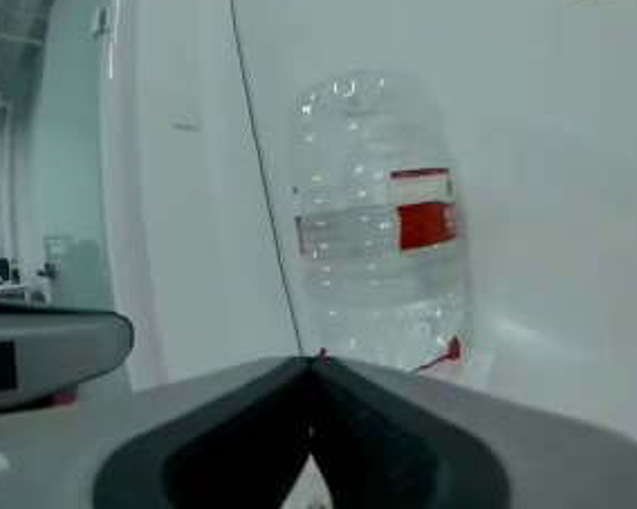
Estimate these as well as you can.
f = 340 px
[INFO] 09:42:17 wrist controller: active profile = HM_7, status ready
1. The bottle @ (377, 220) — depth? In cm, please.
42.7
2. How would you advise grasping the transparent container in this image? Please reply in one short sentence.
Grip it gently around the middle, as its thin walls may buckle under pressure.
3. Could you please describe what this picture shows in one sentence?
A large, clear plastic bottle with a red and white label is seen against a white surface, with dark gripper parts in the foreground.
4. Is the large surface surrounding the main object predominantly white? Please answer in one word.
Yes
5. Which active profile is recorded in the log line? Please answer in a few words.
Profile HM_7
